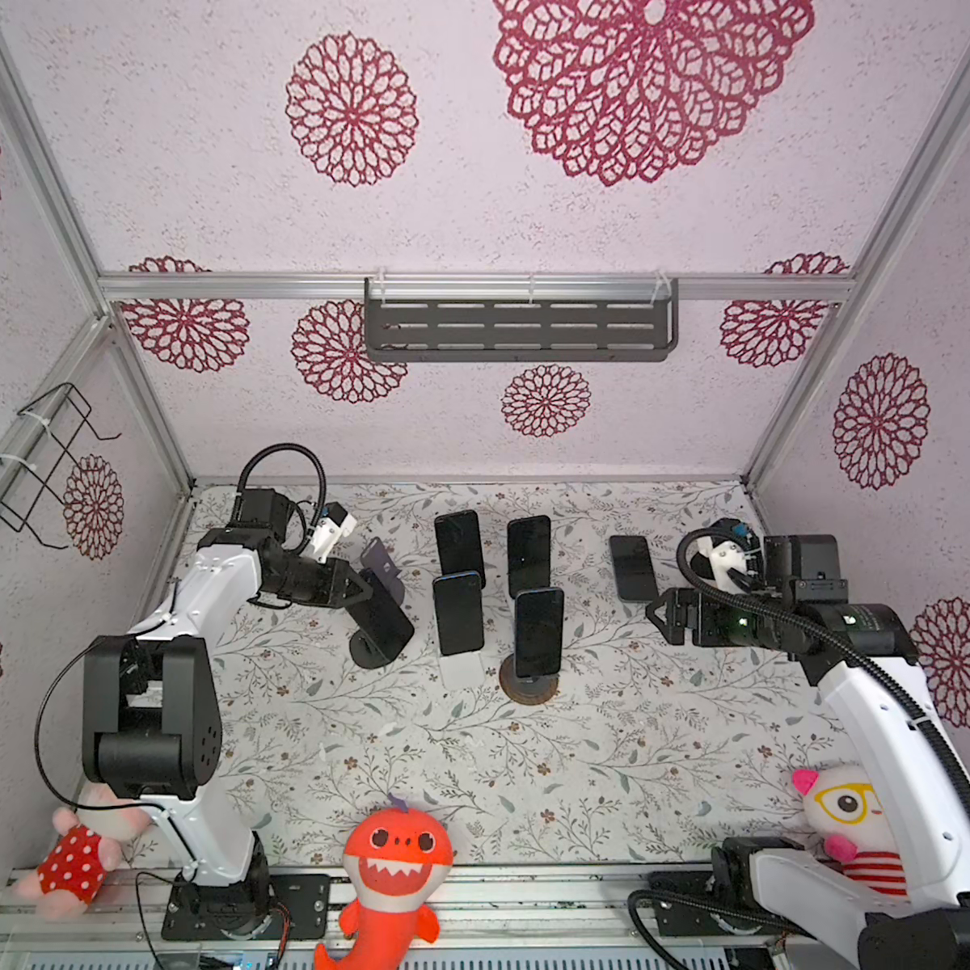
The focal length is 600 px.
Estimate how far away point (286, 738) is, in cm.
89.7
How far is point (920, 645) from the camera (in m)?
0.86
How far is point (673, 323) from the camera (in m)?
0.92
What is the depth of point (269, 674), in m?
0.96
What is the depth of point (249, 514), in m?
0.76
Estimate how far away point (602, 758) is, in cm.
87.9
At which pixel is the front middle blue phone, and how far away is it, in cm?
(458, 597), 88.0 cm
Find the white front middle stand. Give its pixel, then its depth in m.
(463, 672), 0.958 m
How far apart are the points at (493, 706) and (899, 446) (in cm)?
72.2
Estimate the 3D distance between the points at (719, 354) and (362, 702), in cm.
86.3
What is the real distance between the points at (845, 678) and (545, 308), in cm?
69.2
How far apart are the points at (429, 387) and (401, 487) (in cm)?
22.0
